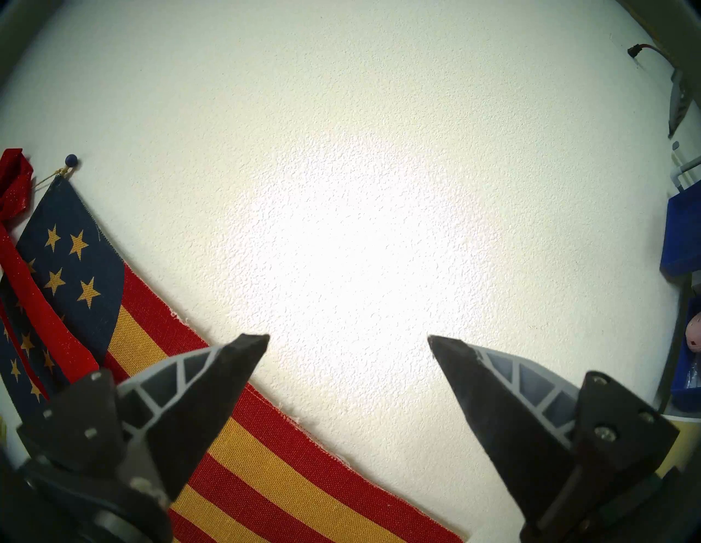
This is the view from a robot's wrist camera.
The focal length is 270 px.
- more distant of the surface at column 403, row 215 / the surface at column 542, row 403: surface at column 403, row 215
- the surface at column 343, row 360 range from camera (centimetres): 28.1
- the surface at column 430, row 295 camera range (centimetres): 29.8
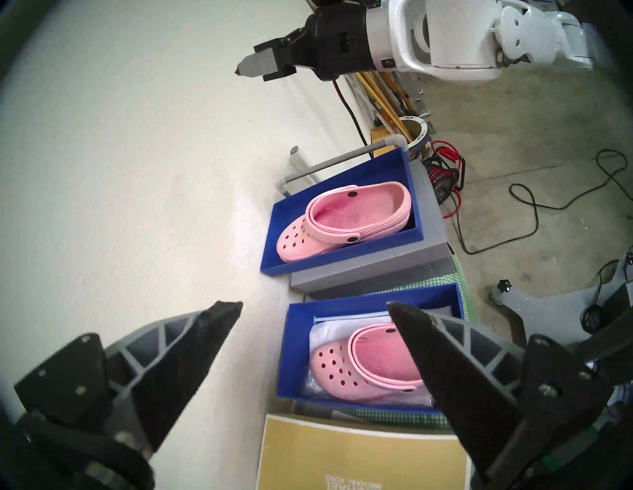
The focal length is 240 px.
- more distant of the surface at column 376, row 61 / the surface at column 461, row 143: surface at column 461, row 143
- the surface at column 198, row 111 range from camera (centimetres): 41.3
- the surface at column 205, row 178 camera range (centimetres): 40.7
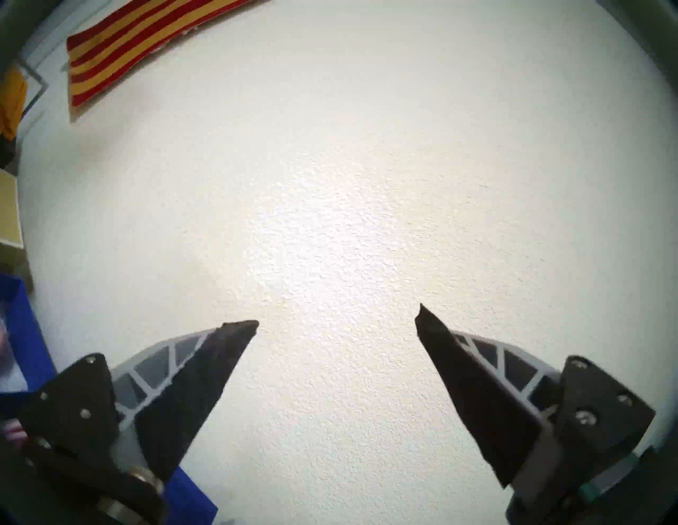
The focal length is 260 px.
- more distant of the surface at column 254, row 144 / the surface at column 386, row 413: surface at column 254, row 144
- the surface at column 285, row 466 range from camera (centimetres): 25.6
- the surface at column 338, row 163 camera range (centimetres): 33.8
